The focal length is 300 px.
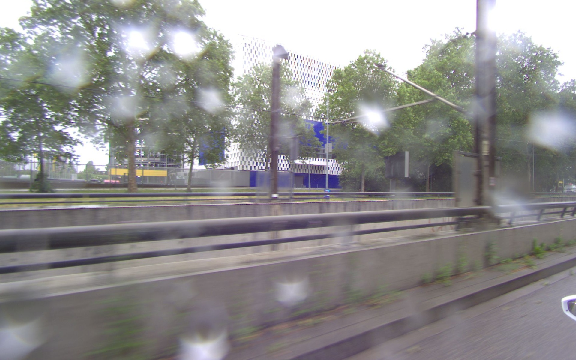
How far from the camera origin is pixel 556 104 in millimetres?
40520

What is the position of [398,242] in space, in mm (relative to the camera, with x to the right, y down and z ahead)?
(5817, 3117, 15824)

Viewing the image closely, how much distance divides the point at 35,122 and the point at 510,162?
78750mm

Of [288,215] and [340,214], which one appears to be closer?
[288,215]

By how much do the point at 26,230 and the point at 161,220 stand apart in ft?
10.7

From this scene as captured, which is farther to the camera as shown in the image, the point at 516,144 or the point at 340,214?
the point at 516,144

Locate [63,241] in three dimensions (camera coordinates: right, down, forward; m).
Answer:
(-6.24, 1.58, 8.14)

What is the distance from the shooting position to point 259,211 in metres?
11.3

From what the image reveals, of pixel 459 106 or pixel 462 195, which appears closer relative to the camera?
pixel 462 195

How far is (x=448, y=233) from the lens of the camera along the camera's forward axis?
60.5 feet

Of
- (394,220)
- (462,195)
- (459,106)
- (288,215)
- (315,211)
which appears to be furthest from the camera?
(394,220)

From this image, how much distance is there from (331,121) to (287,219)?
2005cm

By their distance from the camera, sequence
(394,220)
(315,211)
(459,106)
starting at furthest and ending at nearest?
(394,220) > (315,211) > (459,106)

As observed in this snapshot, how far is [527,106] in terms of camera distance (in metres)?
43.9

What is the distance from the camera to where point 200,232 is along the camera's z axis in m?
10.1

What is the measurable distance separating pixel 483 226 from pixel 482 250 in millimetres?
408

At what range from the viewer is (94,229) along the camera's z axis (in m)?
8.50

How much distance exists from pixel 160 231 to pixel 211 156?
89.9ft

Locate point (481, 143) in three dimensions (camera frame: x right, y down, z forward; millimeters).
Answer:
(3485, -680, 5373)

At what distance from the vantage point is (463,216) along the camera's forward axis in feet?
16.7

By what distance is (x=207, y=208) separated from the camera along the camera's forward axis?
33.7 feet

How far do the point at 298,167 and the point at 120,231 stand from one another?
51595 mm

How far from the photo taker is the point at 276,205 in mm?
11764
